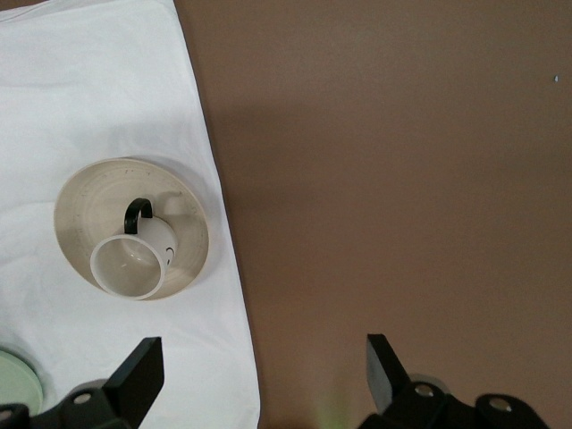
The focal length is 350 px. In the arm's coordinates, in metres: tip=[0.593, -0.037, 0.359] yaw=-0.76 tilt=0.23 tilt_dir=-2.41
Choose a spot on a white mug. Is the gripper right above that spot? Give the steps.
White mug: pixel (130, 263)
Spot straight below the gripper: (282, 174)
Gap right in the image ≈ -0.232 m
Gap up in the image ≈ -0.128 m
Image right, in the arm's axes = (cos(yaw), sin(yaw)) = (cos(-0.76), sin(-0.76)) = (0.725, -0.689)
Image up, in the arm's axes = (-sin(yaw), cos(yaw)) = (0.689, 0.725)
Move = gap right × image right + gap up × image up = -0.232 × (0.725, -0.689) + (-0.128) × (0.689, 0.725) = (-0.256, 0.067) m
New position = tip + move = (0.593, -0.037) + (-0.256, 0.067) = (0.337, 0.030) m
Distance to move = √((-0.256)² + 0.067²) = 0.265 m
Lined up (within 0.02 m)? 0.265 ≥ 0.02, so no
